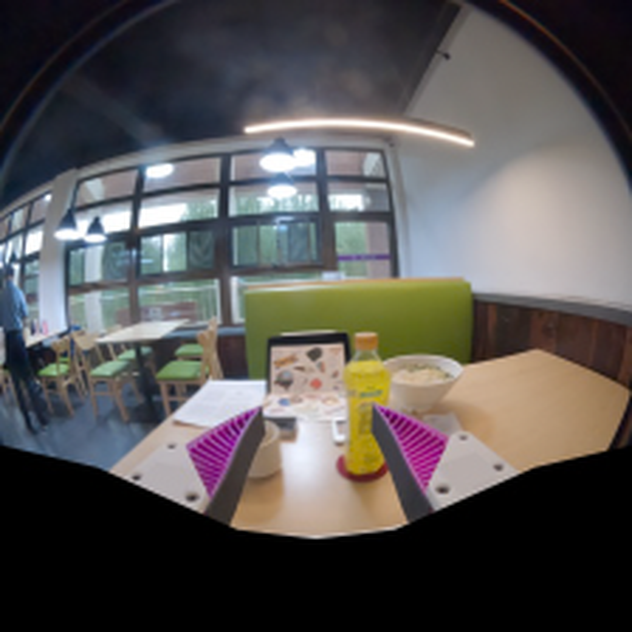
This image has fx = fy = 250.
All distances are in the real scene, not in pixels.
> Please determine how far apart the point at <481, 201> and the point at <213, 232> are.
2.64 m
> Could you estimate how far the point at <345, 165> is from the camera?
2.50 m
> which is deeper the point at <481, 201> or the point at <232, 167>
The point at <232, 167>
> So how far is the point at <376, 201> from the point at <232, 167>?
1.76 m
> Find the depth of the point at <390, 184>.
2.41 m
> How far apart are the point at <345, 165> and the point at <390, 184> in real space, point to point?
0.58 m
